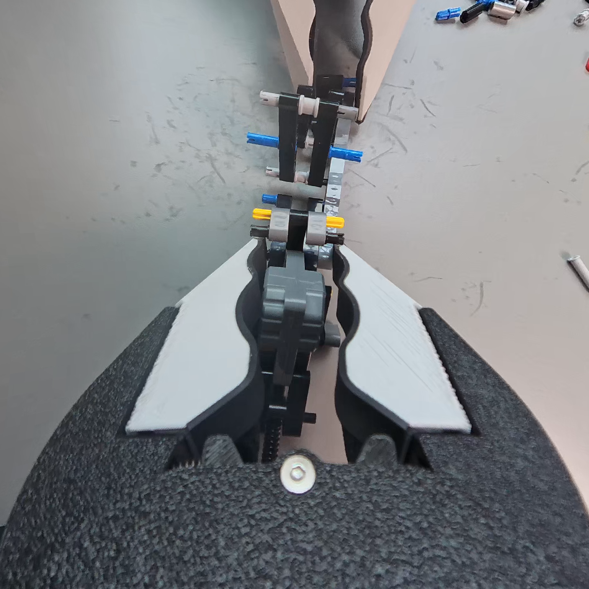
- For this image, determine the depth of the spot at [423, 243].
- 0.179 metres
- For this image, determine the depth of the spot at [443, 93].
- 0.194 metres
- For this image, determine the depth of the spot at [138, 400].
- 0.070 metres
- For this image, determine the depth of the spot at [134, 5].
- 0.186 metres
